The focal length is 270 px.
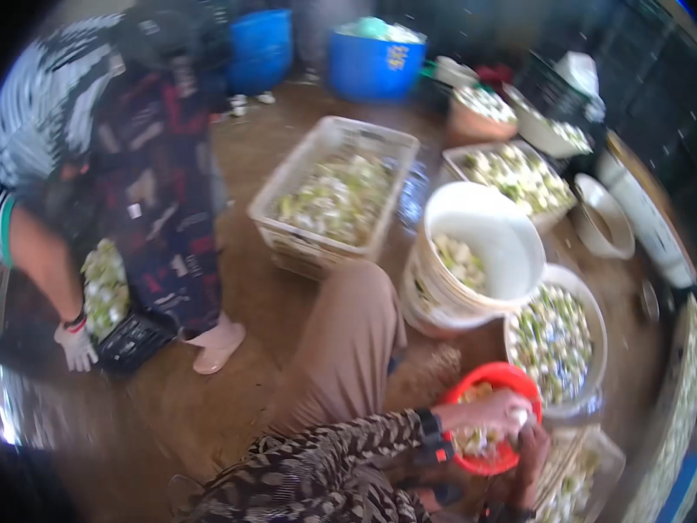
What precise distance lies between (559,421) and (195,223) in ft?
3.574

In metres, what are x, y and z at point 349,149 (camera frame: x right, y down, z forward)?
(-0.002, -0.428, 0.958)

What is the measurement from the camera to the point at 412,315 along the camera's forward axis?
28.95 inches

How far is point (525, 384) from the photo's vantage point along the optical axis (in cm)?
50.2

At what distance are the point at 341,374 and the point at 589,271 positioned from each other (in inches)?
56.55

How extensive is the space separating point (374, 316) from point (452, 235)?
51.7 centimetres

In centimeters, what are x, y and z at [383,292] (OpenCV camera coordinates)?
(5.4, 4.7, 40.4)

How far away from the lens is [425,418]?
33.4 cm

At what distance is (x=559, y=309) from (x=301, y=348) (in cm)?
90.1

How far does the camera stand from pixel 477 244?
75.0 centimetres

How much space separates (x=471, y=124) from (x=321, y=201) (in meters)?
0.724

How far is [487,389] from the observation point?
600 mm

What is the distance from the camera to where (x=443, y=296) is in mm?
540

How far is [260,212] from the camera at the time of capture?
2.328ft

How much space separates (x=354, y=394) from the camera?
38.4cm

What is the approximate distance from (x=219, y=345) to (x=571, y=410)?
1158mm

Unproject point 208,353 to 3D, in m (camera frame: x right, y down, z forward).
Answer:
(-0.432, 0.275, 0.698)

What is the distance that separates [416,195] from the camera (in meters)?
1.088
